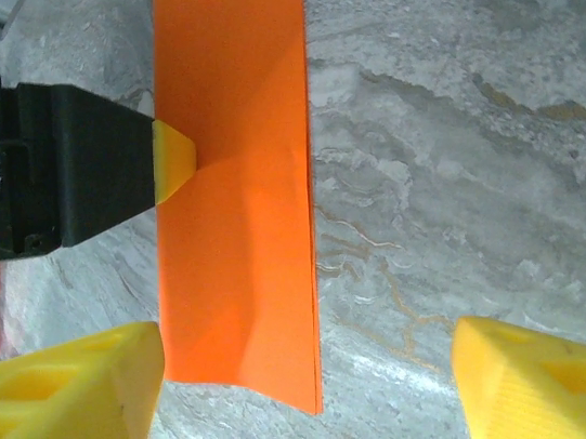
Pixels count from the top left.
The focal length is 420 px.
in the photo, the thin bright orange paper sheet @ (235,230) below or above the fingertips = Above.
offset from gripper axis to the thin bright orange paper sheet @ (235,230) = 3.3 centimeters left, 3.4 centimeters down.
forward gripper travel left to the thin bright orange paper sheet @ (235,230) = 10.0 centimeters.
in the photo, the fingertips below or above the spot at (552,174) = Below.
